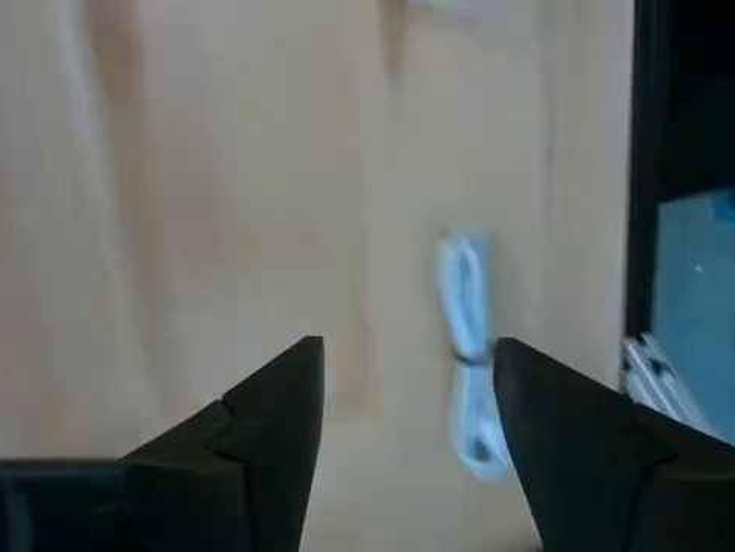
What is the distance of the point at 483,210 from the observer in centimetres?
22.3

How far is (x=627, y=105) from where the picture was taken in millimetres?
246

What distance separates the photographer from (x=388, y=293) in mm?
212

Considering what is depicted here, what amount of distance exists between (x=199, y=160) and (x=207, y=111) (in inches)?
0.68

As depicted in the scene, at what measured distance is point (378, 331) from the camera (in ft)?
0.70

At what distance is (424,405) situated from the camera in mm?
227

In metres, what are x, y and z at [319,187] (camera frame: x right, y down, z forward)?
(-0.019, -0.034, 0.193)

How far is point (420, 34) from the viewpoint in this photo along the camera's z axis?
0.20 metres

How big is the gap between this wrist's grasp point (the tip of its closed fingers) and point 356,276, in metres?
0.10

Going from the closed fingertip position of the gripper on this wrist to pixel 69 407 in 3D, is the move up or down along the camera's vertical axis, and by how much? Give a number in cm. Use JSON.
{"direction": "down", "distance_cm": 2.6}

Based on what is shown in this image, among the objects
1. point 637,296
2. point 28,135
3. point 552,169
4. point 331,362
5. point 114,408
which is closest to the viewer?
point 28,135

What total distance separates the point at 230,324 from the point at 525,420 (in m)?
0.13

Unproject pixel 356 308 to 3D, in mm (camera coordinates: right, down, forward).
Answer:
(-5, 14, 207)

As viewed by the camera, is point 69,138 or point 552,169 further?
point 552,169

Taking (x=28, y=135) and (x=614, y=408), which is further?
(x=28, y=135)

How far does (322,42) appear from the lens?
18.5 centimetres

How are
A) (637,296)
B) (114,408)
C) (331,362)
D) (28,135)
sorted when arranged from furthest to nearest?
(637,296) > (331,362) > (114,408) > (28,135)

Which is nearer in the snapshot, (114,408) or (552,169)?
(114,408)

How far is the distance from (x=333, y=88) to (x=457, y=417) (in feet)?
0.50

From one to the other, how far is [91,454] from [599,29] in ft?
0.92

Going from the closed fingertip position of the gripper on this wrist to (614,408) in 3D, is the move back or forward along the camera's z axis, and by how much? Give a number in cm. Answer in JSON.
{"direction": "back", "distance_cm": 3.8}

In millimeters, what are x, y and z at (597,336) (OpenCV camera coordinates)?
(122, 32, 263)

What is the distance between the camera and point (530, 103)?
22.4 cm

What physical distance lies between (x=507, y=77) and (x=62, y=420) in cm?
22.2

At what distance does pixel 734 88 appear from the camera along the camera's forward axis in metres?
0.28

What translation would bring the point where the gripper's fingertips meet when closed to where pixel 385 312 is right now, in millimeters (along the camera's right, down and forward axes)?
(-2, -5, 103)

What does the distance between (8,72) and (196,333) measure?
0.10 meters
